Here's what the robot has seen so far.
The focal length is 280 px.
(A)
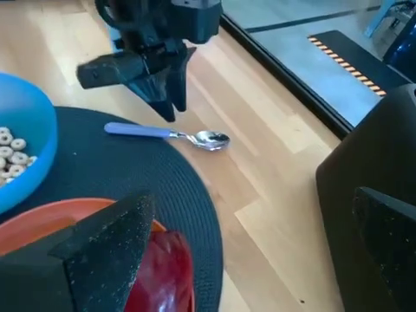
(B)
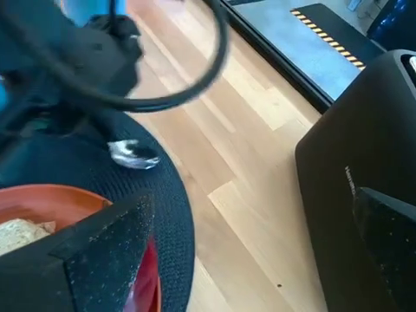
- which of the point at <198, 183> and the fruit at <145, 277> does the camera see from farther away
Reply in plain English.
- Of the pair the point at <198, 183> and the fruit at <145, 277>, the one farther out is the point at <198, 183>.
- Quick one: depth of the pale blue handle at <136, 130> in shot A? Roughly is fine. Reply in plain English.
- The pale blue handle at <136, 130> in shot A has a depth from the camera of 37 centimetres.
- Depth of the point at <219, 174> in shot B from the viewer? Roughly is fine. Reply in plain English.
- The z-distance from the camera to the point at <219, 174> in shot B is 34 centimetres.
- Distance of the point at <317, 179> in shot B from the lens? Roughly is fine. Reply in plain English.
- The distance from the camera to the point at <317, 179> in shot B comes out to 30 centimetres.
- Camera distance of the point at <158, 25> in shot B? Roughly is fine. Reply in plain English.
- From the look of it, the point at <158, 25> in shot B is 47 centimetres from the camera.
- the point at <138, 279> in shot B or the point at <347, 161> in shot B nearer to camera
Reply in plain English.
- Depth-wise, of the point at <138, 279> in shot B and the point at <347, 161> in shot B, the nearer is the point at <138, 279> in shot B.
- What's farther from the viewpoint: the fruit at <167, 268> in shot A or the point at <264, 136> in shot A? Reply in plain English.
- Depth comparison of the fruit at <167, 268> in shot A and the point at <264, 136> in shot A: the farther is the point at <264, 136> in shot A.
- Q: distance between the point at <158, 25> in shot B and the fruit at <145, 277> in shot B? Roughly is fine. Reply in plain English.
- The vector from the point at <158, 25> in shot B to the fruit at <145, 277> in shot B has a length of 41 centimetres.
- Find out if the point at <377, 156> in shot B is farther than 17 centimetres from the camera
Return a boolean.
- true
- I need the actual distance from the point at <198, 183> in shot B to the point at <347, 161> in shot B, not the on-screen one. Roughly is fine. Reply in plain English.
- The distance separating the point at <198, 183> in shot B and the point at <347, 161> in shot B is roughly 16 centimetres.
